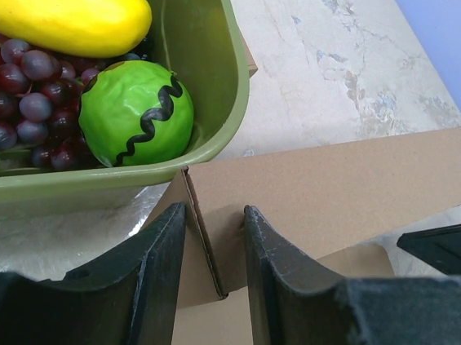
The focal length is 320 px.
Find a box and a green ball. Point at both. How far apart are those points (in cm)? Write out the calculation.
Box: at (332, 196), depth ≈ 17.1 cm
Green ball: at (136, 114), depth ≈ 20.1 cm
Offset in the image plane ≈ 12.4 cm
Depth offset = 20.1 − 17.1 = 3.0 cm
Straight-line distance = √(offset in the image plane² + depth offset²) = √(12.4² + 3.0²) = 12.8 cm
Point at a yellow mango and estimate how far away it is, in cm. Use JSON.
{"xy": [49, 4], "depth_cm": 21.7}
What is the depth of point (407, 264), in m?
0.441
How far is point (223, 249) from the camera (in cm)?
13.5
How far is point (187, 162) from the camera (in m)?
0.165
